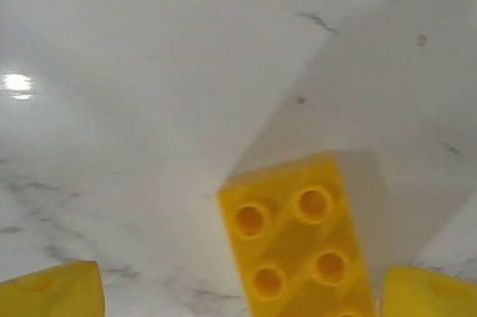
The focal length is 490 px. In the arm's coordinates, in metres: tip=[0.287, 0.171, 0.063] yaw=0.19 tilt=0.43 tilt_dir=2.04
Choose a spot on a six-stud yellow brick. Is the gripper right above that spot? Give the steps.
Six-stud yellow brick: at (305, 255)
Where the gripper would land: (258, 241)
Error right in the picture ≈ 0.012 m
Error up in the picture ≈ -0.003 m
Picture right, in the arm's axes = (cos(yaw), sin(yaw)) = (cos(0.19), sin(0.19)) = (0.982, 0.189)
Picture up, in the arm's axes = (-sin(yaw), cos(yaw)) = (-0.189, 0.982)
Move = error right × picture right + error up × picture up = 0.012 × (0.982, 0.189) + (-0.003) × (-0.189, 0.982) = (0.012, -0.001) m
Target = tip + move = (0.287, 0.171) + (0.012, -0.001) = (0.299, 0.170) m
Length of the move = √(0.012² + (-0.001)²) = 0.012 m
Lined up (within 0.02 m)? 0.012 < 0.02, so yes
